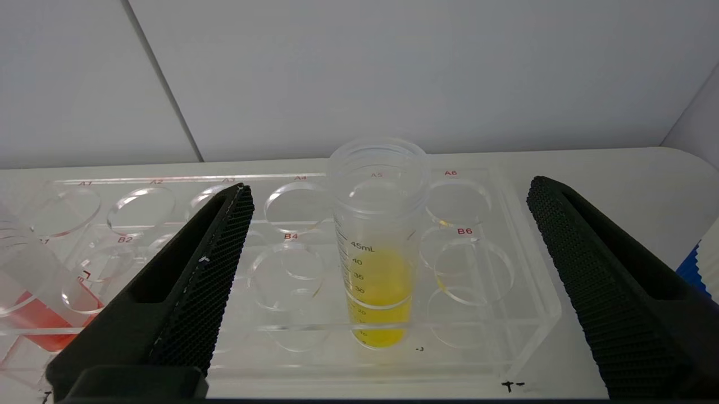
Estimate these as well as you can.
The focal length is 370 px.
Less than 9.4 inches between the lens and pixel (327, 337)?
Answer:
yes
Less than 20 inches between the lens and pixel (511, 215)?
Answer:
yes
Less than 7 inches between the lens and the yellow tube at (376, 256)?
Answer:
yes
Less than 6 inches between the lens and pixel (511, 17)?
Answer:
no
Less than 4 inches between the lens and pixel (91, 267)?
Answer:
no
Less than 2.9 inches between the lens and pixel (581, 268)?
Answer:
no
